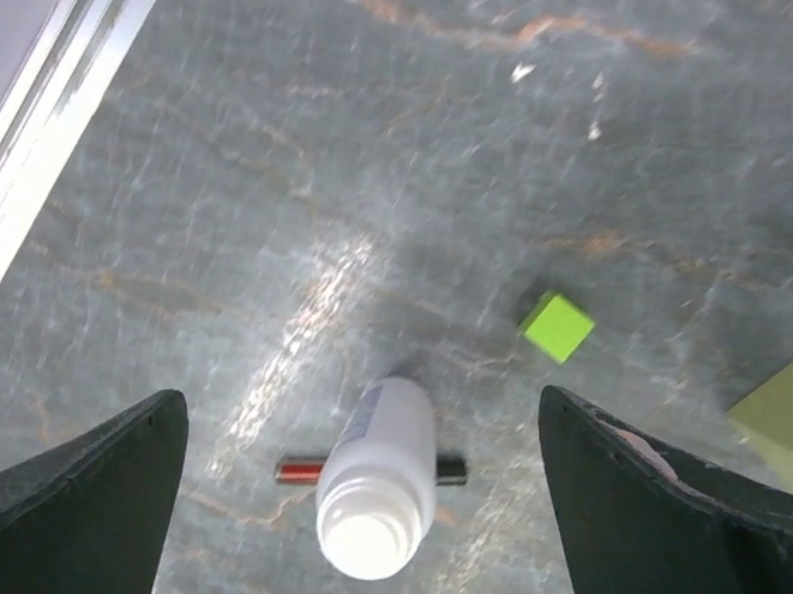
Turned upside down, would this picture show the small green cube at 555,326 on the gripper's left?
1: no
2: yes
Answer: 2: yes
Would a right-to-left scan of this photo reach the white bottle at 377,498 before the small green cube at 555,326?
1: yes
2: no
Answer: 2: no
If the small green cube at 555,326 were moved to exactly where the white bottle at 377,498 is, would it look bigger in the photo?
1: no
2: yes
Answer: 2: yes
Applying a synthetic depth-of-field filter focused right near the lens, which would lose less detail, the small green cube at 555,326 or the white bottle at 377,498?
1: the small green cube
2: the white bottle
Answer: 2: the white bottle
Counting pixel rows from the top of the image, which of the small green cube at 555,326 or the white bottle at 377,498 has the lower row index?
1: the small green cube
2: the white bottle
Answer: 1: the small green cube
